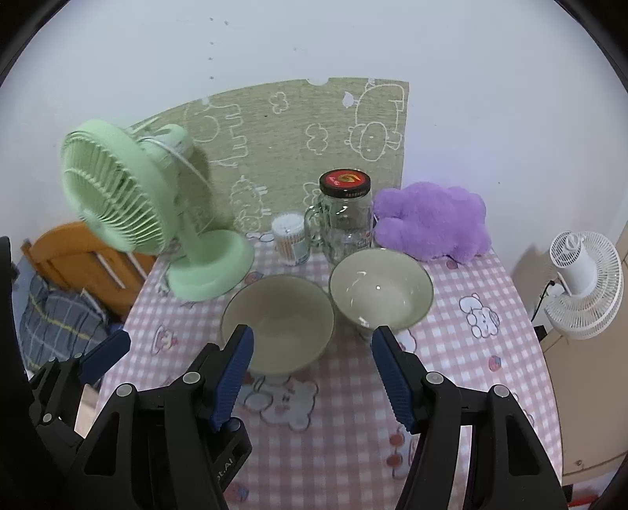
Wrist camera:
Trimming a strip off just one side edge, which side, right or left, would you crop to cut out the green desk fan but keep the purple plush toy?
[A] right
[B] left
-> B
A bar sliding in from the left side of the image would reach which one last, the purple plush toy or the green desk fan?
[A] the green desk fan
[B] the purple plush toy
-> B
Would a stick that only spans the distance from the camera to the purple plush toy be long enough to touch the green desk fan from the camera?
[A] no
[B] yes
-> B
